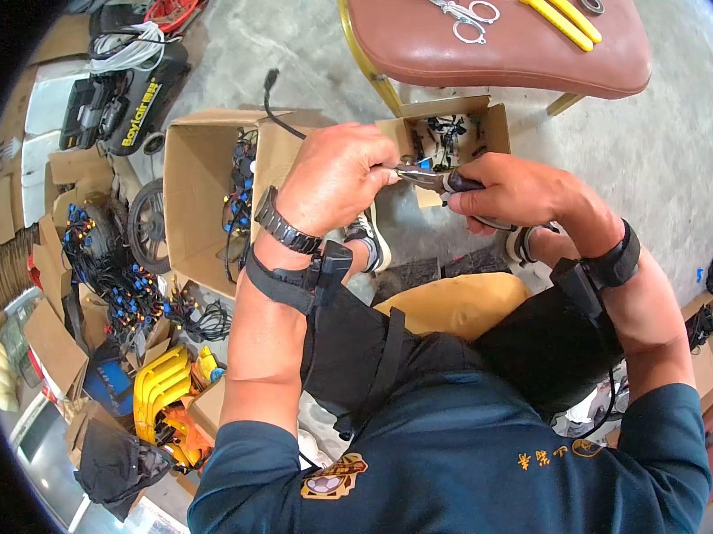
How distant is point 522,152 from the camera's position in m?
0.578

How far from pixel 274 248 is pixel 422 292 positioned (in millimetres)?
345

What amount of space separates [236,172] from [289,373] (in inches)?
28.58

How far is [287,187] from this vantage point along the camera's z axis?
0.220 meters

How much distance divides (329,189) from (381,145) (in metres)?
0.057

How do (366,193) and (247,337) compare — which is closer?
(366,193)

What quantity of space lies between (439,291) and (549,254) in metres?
0.266

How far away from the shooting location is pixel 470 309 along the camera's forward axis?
44.5 cm

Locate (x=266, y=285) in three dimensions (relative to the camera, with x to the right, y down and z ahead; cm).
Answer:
(-8.4, 1.6, 24.4)

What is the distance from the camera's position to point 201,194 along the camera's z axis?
69.3 centimetres

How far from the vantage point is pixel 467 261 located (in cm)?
66.9

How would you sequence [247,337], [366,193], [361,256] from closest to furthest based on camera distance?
[366,193]
[247,337]
[361,256]

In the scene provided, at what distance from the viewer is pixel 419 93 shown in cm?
58.8

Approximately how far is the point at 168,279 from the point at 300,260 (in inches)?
41.32

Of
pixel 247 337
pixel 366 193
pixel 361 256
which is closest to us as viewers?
pixel 366 193

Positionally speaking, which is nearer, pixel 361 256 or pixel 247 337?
pixel 247 337

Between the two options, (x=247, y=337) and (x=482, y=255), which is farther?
(x=482, y=255)

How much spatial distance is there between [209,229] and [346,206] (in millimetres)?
690

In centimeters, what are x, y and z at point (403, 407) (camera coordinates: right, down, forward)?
(5.6, 18.1, 31.6)

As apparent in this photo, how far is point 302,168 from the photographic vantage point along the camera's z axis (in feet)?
0.703

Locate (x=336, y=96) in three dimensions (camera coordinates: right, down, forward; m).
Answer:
(-0.067, -0.465, 0.644)

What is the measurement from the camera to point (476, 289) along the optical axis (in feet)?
1.467

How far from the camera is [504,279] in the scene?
1.432ft
